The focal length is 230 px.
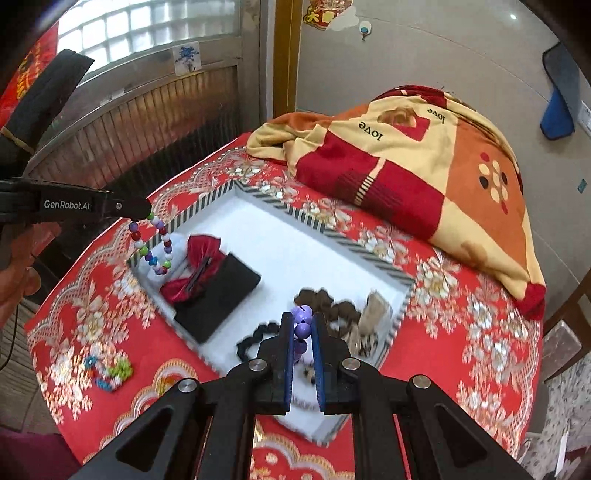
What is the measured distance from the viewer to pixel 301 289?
271 mm

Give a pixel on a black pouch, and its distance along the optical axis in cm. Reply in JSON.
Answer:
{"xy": [218, 295], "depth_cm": 23.8}

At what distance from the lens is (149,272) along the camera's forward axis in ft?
0.81

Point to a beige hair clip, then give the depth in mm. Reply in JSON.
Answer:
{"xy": [375, 308], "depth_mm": 247}

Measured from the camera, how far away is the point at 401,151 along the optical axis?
0.38 metres

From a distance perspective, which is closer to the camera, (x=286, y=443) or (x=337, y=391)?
(x=337, y=391)

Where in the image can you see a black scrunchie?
(255, 342)

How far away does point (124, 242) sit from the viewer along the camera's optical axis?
0.32 m

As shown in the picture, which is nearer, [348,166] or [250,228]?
[250,228]

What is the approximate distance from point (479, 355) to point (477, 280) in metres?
0.14

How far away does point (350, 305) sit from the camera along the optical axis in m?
0.26

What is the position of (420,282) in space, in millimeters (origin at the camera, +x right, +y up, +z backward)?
(188, -32, -311)

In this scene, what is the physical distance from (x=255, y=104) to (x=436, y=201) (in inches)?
24.94

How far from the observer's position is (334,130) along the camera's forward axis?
404mm

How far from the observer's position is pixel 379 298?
0.26 meters

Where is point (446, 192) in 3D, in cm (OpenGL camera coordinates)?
(27.0, 12.6, -33.8)

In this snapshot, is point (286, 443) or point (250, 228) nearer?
point (286, 443)

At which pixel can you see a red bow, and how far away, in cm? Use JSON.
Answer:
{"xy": [201, 264], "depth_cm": 26.7}

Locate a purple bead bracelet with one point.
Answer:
(302, 325)

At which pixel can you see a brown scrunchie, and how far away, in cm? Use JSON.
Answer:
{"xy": [325, 301], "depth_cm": 25.8}

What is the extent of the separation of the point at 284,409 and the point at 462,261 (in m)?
0.41

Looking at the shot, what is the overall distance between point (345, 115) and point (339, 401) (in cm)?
58.6

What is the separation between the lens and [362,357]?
0.24 metres
